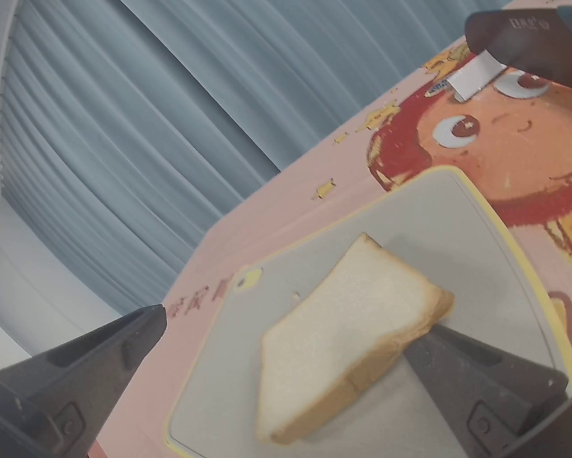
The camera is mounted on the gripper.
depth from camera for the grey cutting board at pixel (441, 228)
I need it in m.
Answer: 0.123 metres or so.
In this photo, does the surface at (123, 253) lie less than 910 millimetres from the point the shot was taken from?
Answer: no
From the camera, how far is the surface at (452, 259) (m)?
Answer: The camera is 0.106 metres from the surface at (452, 259).
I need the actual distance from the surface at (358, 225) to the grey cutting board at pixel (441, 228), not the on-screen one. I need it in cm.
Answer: Around 7.1 centimetres, point to point.
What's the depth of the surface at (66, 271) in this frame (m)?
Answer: About 2.319 metres from the camera.
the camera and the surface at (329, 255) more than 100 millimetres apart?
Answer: yes
